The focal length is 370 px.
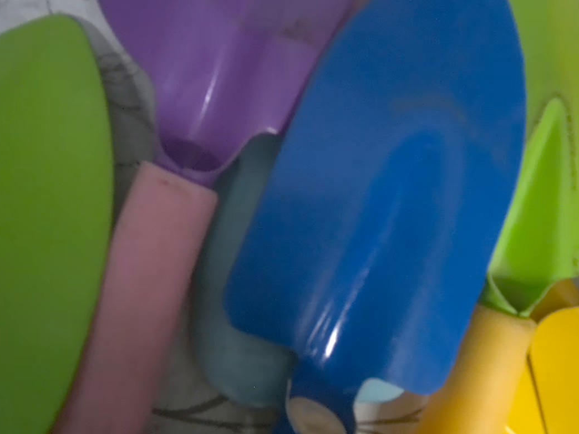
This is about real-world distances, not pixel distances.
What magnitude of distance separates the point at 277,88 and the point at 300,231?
29mm

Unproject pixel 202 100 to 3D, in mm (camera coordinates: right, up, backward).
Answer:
(-18, 23, -80)

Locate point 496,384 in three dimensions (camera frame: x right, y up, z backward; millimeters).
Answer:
(57, -43, -100)

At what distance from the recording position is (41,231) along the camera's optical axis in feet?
0.231

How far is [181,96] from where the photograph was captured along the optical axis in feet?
0.259

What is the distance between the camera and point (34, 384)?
0.066 meters

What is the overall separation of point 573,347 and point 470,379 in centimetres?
3.9

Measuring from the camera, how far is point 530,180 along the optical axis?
10.6 cm

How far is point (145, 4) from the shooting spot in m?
0.078

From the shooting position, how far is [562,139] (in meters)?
0.106

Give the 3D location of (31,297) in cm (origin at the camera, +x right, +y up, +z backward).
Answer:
(-4.9, -1.4, -6.8)

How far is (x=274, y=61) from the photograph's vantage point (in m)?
0.083

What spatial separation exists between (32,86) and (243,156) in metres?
0.045

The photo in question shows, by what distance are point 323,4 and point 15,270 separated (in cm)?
8.3

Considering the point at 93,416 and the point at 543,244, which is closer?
the point at 93,416

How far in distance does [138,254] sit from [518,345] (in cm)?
10.2

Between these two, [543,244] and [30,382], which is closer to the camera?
[30,382]

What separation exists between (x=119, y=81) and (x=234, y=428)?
0.309 feet

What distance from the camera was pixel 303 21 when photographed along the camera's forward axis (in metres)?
0.086

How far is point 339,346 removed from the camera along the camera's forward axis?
0.077m
